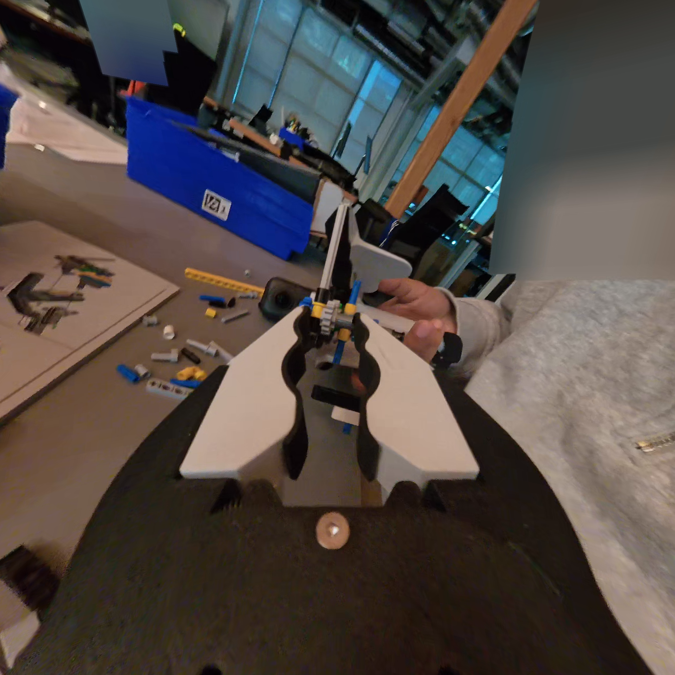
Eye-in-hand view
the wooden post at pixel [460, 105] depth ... 226.1 cm.
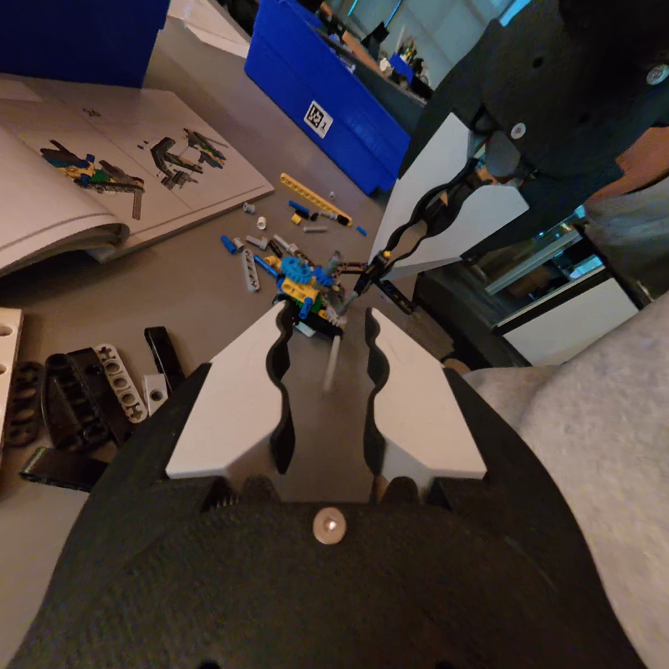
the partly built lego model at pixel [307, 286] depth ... 18.1 cm.
